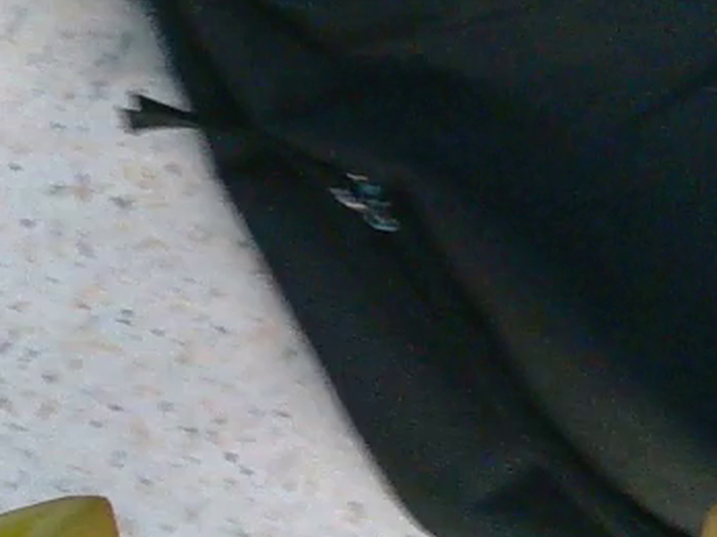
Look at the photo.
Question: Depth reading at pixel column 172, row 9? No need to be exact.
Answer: Around 0.19 m.

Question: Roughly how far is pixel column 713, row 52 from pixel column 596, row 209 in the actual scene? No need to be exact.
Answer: Around 0.05 m.

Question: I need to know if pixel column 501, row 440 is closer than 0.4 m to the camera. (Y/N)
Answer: Y.

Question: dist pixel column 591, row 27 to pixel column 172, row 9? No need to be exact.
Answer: Around 0.10 m.

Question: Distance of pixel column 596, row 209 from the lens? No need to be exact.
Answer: Around 0.20 m.

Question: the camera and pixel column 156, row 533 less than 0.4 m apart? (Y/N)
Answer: Y.

